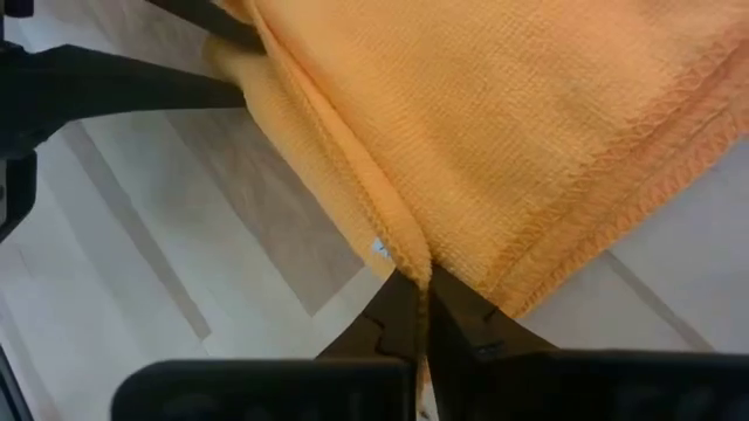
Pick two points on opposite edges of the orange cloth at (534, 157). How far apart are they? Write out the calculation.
Actual size ≈ 12.3 cm
Endpoints: (284, 157), (717, 157)
Size in pixels = 717 - 284 = 433 px
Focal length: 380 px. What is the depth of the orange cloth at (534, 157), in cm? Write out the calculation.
Depth = focal length * actual size / size in pixels = 380 * 12.3 / 433 = 10.8 cm
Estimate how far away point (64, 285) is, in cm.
20.9
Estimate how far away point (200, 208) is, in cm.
16.9
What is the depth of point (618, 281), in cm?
10.6
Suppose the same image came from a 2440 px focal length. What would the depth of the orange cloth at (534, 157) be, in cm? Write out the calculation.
Depth = focal length * actual size / size in pixels = 2440 * 12.3 / 433 = 69.3 cm
